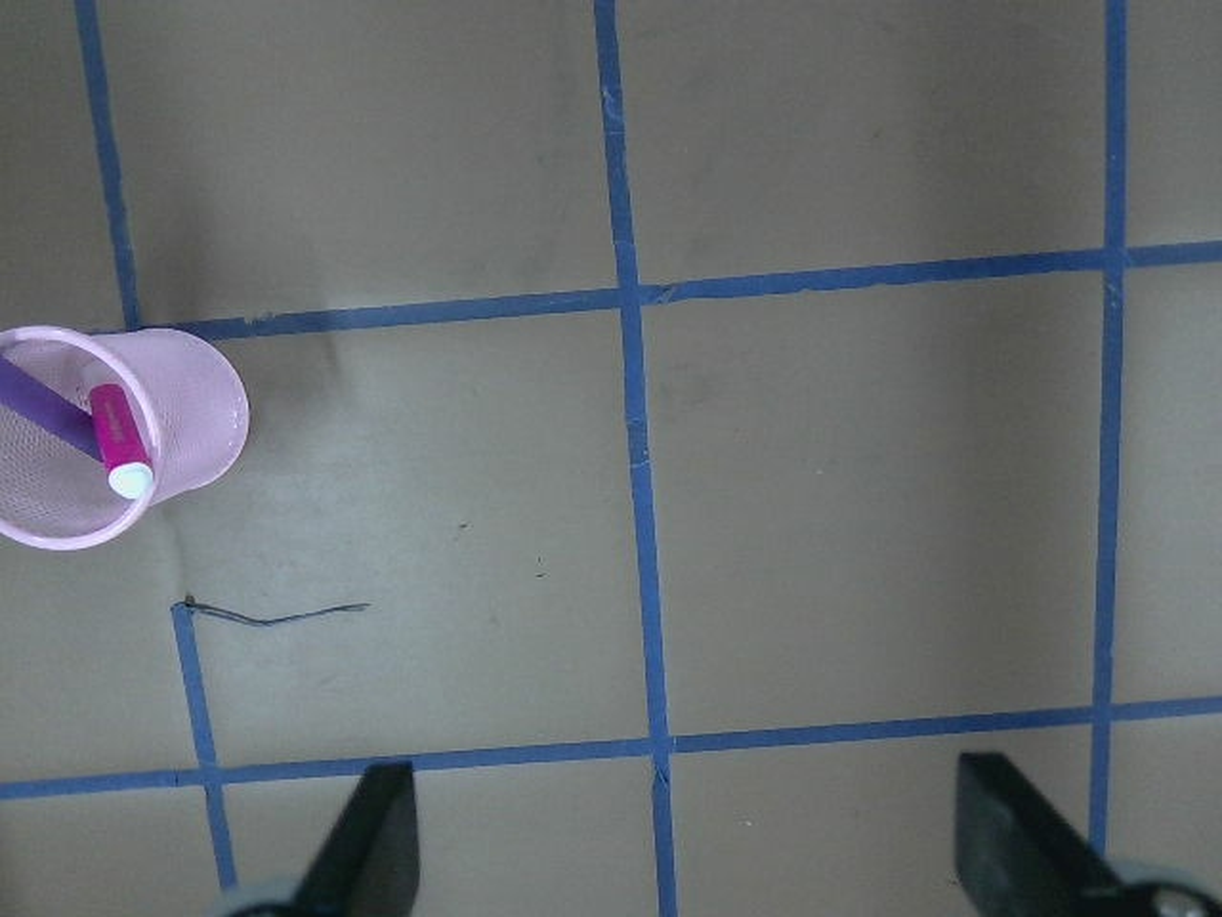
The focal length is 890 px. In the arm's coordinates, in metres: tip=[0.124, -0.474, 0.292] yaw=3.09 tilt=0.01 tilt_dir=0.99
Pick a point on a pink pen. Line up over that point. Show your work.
Pink pen: pixel (128, 469)
Spot straight below the gripper: (641, 503)
Error right in the image ≈ -0.196 m
Error up in the image ≈ 0.038 m
Image right, in the arm's axes = (cos(yaw), sin(yaw)) = (cos(3.09), sin(3.09)) = (-0.999, 0.052)
Image up, in the arm's axes = (-sin(yaw), cos(yaw)) = (-0.052, -0.999)
Move = error right × image right + error up × image up = -0.196 × (-0.999, 0.052) + 0.038 × (-0.052, -0.999) = (0.194, -0.048) m
New position = tip + move = (0.124, -0.474) + (0.194, -0.048) = (0.318, -0.522) m
Distance to move = √(0.194² + (-0.048)²) = 0.200 m
Lined up before moving (within 0.02 m)? 0.200 ≥ 0.02, so no
